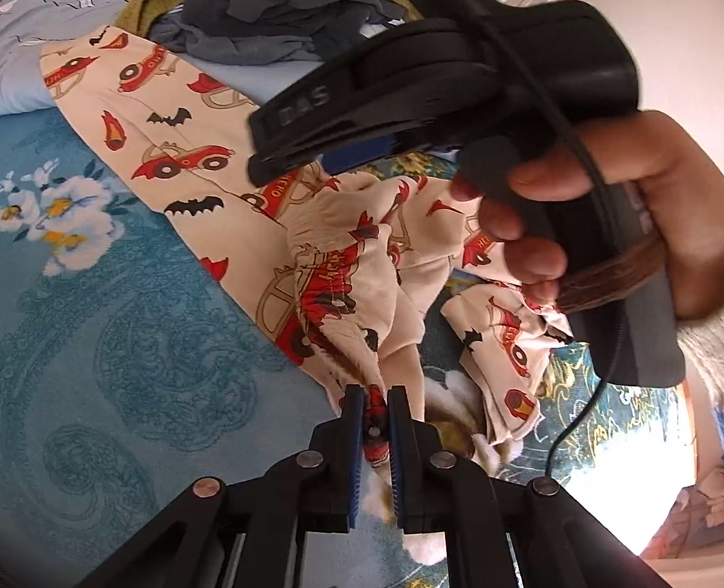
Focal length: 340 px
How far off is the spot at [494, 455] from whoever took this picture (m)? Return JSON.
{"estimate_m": 0.247}
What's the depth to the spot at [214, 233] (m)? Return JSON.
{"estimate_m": 0.238}
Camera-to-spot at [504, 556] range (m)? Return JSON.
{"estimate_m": 0.043}
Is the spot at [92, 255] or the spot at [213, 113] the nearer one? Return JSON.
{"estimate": "spot at [92, 255]"}
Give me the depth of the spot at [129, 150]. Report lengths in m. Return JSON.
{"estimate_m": 0.240}
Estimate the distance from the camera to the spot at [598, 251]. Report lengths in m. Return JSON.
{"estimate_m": 0.090}
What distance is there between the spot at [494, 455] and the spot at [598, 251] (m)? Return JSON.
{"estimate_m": 0.222}
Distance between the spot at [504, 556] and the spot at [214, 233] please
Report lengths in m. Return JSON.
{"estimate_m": 0.258}
